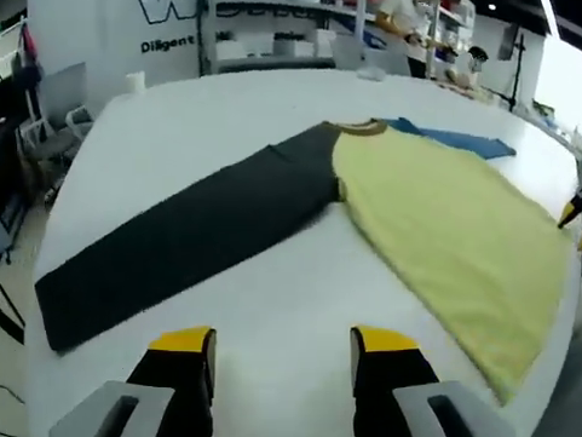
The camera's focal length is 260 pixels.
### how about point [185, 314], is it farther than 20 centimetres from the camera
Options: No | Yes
No

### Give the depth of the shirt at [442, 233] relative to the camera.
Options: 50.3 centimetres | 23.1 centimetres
23.1 centimetres

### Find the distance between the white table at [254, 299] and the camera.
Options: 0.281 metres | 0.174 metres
0.174 metres

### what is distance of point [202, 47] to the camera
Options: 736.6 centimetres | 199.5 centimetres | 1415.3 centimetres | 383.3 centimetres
199.5 centimetres

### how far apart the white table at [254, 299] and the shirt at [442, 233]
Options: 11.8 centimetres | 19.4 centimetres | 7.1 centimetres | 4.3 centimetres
19.4 centimetres

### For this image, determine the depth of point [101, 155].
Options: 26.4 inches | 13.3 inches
13.3 inches

